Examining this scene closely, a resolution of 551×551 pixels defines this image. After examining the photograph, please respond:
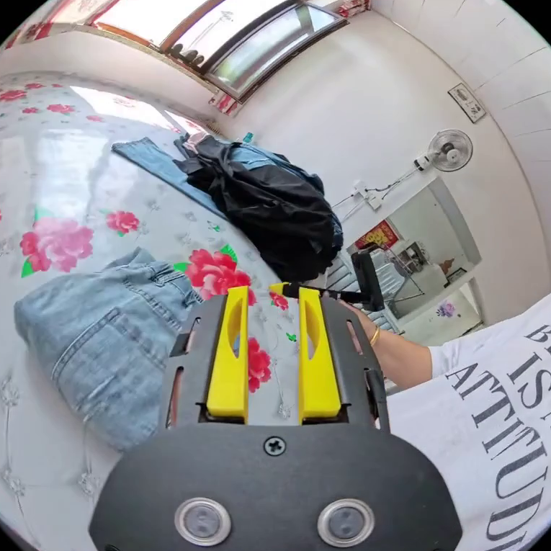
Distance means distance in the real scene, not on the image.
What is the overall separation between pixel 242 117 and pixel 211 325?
8.284 feet

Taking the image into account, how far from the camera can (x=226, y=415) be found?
0.190 ft

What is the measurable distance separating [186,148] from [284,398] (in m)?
1.100

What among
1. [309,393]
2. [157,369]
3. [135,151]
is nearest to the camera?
[309,393]

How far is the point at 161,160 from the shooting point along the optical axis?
25.00 inches

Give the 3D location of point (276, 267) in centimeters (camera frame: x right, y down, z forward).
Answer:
(0.5, -2.8, 71.3)

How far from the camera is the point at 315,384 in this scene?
0.067 m

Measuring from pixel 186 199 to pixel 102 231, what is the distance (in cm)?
33.1

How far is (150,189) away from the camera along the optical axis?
1.590 feet

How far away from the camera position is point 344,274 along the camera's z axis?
179.1cm

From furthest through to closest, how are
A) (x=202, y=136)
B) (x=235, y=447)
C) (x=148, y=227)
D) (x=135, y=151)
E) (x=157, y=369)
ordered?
(x=202, y=136), (x=135, y=151), (x=148, y=227), (x=157, y=369), (x=235, y=447)

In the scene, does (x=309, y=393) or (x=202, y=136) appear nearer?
(x=309, y=393)

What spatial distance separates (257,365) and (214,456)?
1.290ft

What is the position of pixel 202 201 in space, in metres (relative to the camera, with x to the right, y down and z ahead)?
(-0.249, -0.254, 0.644)

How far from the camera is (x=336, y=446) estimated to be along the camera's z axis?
0.042m

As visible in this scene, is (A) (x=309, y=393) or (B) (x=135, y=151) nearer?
(A) (x=309, y=393)

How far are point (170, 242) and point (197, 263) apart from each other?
8.0 cm

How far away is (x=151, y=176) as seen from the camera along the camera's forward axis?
1.742 feet

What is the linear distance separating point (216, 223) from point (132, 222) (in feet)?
0.937

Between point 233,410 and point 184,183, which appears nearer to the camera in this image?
point 233,410

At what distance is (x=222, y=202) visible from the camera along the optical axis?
70.1cm

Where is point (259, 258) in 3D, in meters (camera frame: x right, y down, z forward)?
(-0.054, -0.059, 0.685)

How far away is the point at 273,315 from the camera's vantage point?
0.553 m
